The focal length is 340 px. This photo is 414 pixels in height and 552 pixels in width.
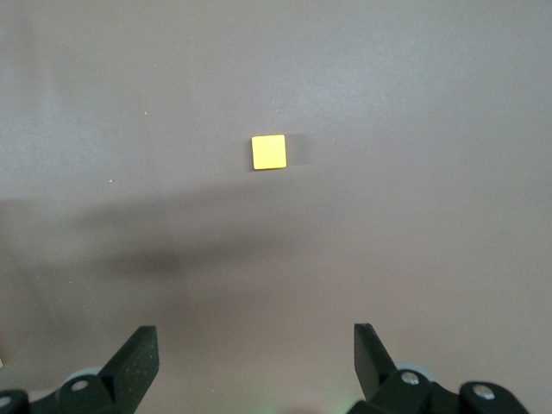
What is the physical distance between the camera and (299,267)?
605 millimetres

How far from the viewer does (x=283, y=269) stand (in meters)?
0.607

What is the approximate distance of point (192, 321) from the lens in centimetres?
63.9

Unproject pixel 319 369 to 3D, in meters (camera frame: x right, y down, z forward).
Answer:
(0.081, 0.315, 0.649)

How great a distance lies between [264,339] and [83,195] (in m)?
0.427

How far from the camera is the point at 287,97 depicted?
1.780ft

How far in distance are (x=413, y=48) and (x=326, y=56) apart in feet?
0.446

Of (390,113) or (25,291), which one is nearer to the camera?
(390,113)

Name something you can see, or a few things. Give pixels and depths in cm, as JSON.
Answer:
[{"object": "block", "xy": [268, 152], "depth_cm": 53.3}]

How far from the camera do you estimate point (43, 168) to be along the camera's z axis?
0.586m

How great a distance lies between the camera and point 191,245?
0.605 meters

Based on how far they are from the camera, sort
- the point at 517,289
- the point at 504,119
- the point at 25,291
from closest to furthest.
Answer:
the point at 504,119 < the point at 517,289 < the point at 25,291

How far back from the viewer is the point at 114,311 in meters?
0.642

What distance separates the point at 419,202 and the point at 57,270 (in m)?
0.676

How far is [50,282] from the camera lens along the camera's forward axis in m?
0.634

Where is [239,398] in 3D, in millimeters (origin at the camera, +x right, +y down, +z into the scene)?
(-79, 385, 672)

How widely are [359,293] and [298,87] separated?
0.377 meters

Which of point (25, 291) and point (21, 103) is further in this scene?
point (25, 291)
